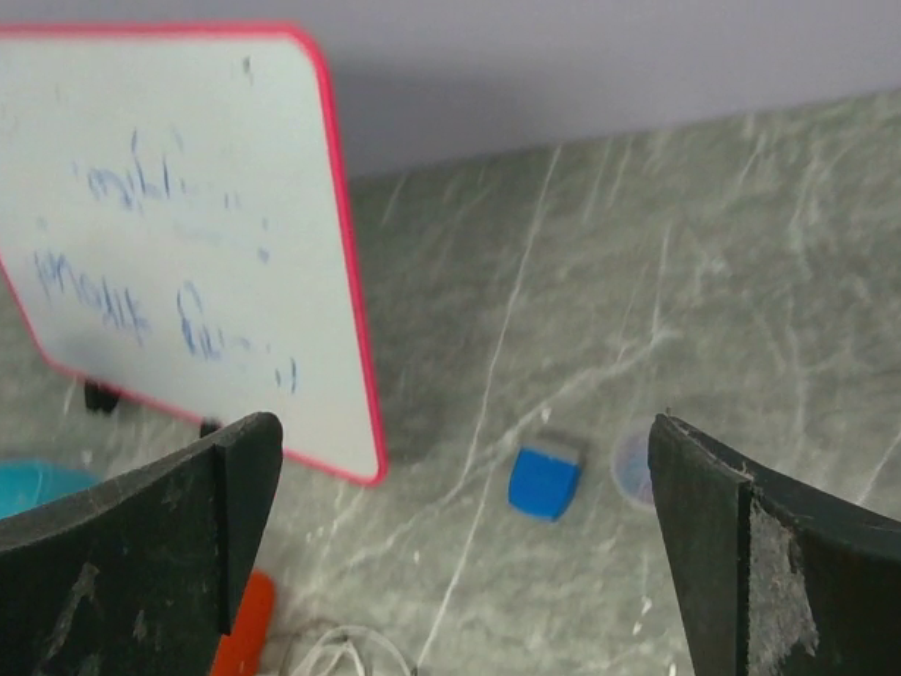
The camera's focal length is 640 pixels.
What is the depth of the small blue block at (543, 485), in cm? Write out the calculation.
Real span ≈ 4.5 cm
Opposite edges: (511, 476), (573, 495)
Span in pixels = √((573 - 511)² + (495 - 476)²) = 65 px
Depth = focal length × real span / span in pixels = 640 × 4.5 / 65 = 44.3 cm
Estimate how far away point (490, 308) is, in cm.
52.9
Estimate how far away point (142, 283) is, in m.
0.476
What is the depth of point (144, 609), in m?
0.090
